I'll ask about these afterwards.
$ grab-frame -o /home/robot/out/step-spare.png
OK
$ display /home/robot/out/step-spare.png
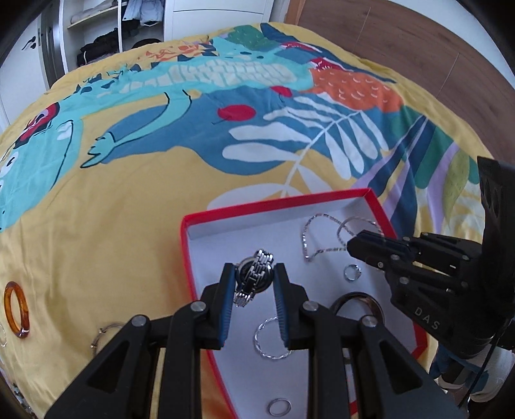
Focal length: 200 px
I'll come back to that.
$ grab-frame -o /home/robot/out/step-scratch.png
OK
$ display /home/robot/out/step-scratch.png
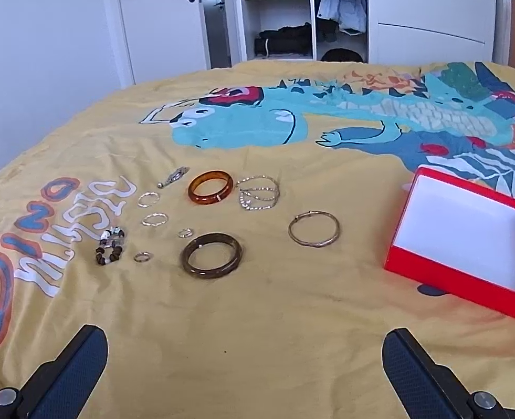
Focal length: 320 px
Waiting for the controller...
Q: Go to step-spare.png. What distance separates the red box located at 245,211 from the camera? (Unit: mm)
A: approx. 166 mm
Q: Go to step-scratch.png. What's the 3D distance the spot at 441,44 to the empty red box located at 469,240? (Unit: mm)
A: approx. 1499 mm
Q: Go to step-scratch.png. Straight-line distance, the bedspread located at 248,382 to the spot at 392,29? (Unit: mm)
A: approx. 1698 mm
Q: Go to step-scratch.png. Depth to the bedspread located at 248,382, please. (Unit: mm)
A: approx. 254 mm
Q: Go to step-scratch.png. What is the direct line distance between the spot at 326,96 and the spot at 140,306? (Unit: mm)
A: approx. 774 mm
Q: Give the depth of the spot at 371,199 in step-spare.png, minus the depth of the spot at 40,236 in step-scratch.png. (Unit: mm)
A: -237 mm
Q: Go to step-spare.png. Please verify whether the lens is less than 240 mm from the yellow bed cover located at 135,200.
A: yes
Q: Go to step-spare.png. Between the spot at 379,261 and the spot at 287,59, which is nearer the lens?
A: the spot at 379,261
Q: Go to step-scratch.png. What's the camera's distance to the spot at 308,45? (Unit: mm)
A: approx. 1628 mm
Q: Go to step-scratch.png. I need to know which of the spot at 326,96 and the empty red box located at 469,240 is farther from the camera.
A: the spot at 326,96
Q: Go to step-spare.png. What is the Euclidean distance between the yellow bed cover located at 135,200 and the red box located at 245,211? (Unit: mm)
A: approx. 120 mm
